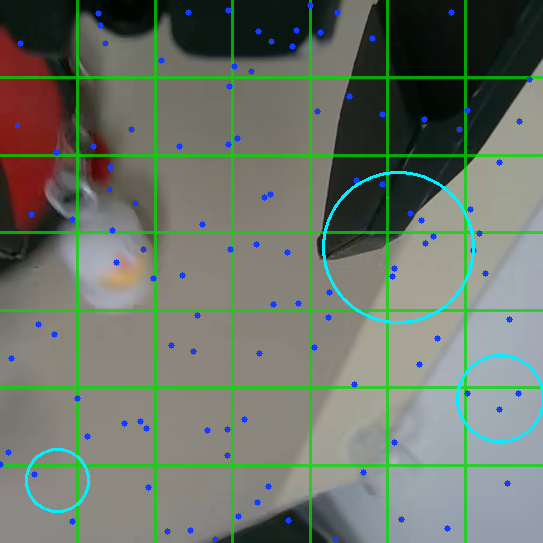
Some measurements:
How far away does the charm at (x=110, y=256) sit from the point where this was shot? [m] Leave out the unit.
0.24
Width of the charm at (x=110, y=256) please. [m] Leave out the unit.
0.05
